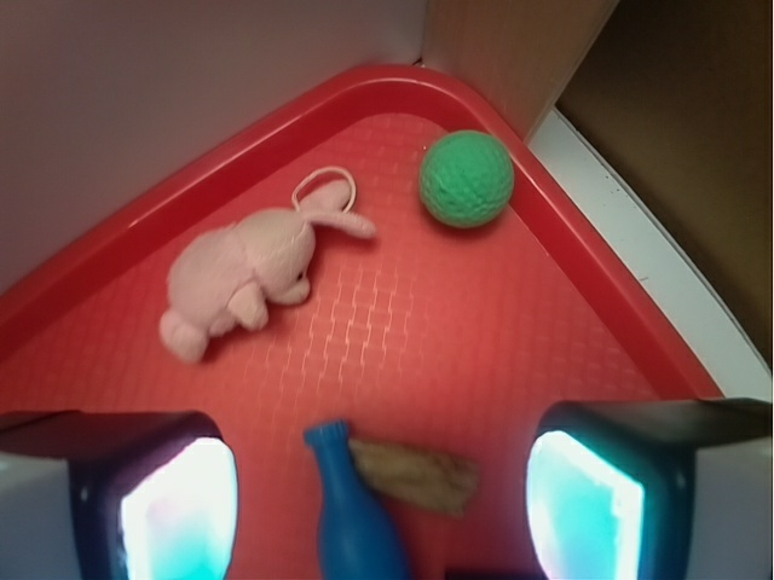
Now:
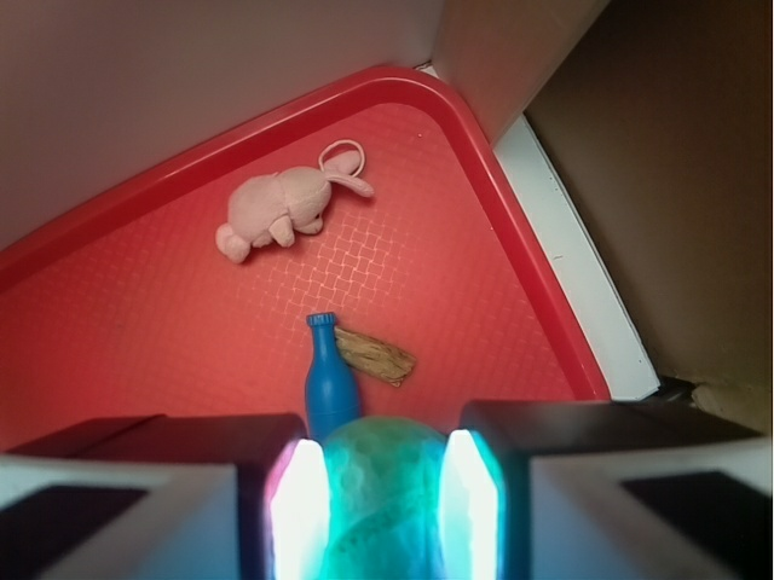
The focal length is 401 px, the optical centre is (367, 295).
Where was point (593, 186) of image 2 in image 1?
[674, 174]
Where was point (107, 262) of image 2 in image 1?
[22, 385]
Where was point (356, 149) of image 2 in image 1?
[342, 177]
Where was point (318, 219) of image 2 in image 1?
[302, 280]
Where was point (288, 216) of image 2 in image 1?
[255, 283]
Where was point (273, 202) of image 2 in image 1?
[230, 265]
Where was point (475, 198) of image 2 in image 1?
[516, 218]
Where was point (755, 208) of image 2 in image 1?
out of view
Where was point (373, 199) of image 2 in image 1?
[376, 241]
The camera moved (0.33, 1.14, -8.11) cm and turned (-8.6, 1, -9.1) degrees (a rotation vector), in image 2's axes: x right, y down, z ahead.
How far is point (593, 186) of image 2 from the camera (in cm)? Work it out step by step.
Match in image 1: (674, 174)
Lens distortion: too large to triangulate
Depth ~ 24.6 cm
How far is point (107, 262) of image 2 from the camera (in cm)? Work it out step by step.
Match in image 1: (22, 385)
Lens distortion: too large to triangulate
Depth ~ 25.5 cm
